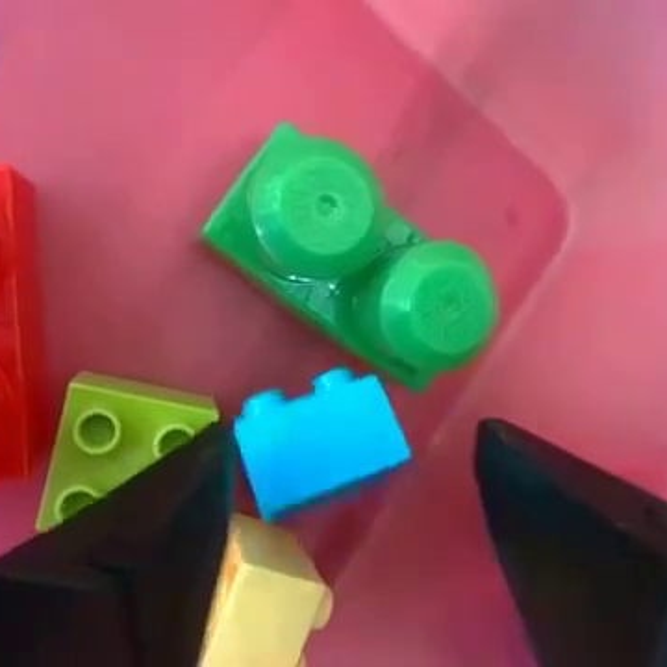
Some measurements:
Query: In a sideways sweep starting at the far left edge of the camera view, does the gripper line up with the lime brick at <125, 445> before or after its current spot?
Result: before
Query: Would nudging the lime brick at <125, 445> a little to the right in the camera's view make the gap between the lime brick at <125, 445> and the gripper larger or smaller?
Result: smaller
